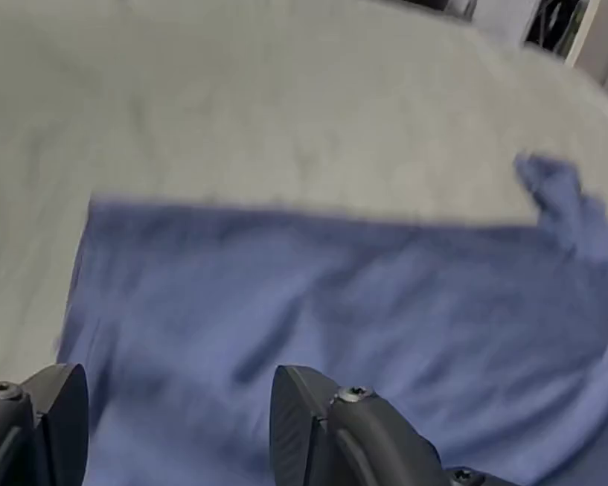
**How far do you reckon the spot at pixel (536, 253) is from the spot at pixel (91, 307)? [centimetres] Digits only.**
40.8

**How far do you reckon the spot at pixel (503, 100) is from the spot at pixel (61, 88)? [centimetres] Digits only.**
69.5

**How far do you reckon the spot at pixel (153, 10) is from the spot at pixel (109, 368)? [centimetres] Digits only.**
56.6

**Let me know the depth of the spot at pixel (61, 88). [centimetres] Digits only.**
35.9

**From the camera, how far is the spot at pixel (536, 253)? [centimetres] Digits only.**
40.9

